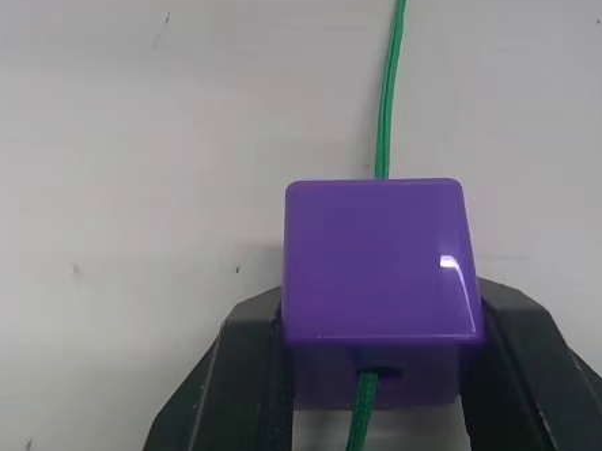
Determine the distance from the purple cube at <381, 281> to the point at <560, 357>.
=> approx 2.6 centimetres
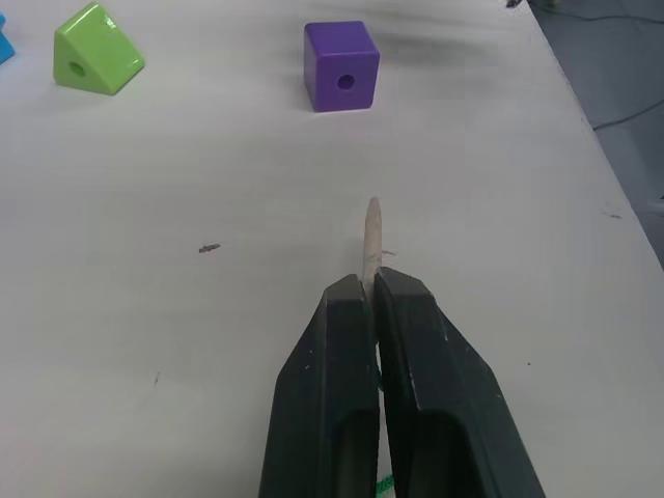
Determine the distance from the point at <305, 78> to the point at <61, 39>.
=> approx 10.7 centimetres
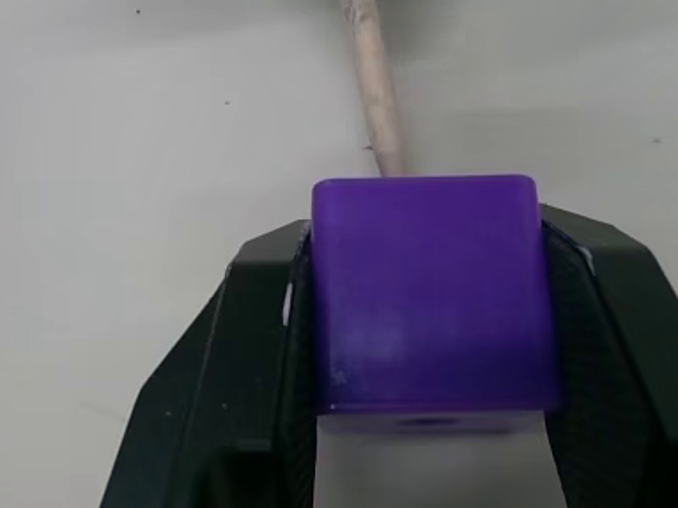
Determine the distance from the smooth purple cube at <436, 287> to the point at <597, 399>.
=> approx 2.1 centimetres
